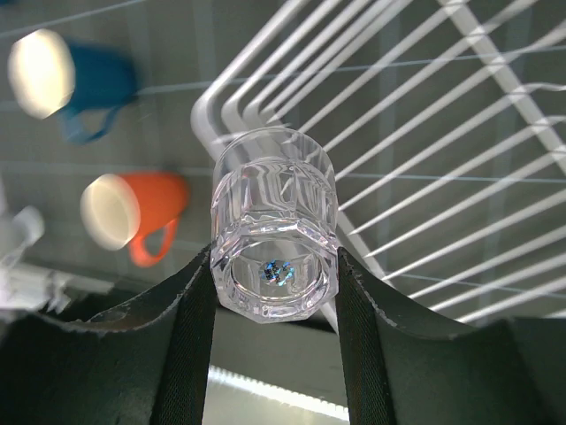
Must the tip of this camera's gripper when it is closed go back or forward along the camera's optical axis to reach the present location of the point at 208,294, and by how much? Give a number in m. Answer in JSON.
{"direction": "back", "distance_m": 0.031}

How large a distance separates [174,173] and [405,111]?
1.016ft

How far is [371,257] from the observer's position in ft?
1.282

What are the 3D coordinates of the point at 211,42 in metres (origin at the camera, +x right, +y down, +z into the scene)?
(-0.087, -0.204, 0.413)

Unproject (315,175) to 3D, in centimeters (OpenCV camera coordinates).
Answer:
(1.3, -1.5, 14.6)

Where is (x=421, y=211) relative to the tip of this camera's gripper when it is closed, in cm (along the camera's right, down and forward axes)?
(14.4, -1.9, 20.6)

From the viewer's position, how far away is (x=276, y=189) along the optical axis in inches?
5.25

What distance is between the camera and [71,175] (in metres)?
0.585

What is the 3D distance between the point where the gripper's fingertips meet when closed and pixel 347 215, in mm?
254

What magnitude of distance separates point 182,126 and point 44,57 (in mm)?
164

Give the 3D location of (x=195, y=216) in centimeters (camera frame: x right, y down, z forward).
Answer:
(-12.6, 0.6, 48.8)

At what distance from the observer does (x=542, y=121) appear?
0.966 ft

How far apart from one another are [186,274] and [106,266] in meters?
0.571

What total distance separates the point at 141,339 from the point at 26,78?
470mm

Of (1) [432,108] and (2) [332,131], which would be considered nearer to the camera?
(1) [432,108]

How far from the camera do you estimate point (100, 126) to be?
0.526 metres

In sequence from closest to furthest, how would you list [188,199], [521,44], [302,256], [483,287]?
[302,256] < [521,44] < [483,287] < [188,199]

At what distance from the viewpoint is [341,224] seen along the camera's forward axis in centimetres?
39.7

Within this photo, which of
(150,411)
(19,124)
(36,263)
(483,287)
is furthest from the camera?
(36,263)

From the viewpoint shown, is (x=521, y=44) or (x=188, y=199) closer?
(x=521, y=44)

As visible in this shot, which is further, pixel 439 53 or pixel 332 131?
pixel 332 131

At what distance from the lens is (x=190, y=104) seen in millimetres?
447

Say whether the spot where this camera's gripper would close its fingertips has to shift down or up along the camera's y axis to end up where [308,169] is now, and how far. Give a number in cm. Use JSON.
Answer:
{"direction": "up", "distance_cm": 3.6}

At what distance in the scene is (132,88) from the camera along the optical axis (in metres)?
0.449

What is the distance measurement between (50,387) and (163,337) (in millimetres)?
31

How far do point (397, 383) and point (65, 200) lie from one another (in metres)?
0.684

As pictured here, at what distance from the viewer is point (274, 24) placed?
37.5 cm
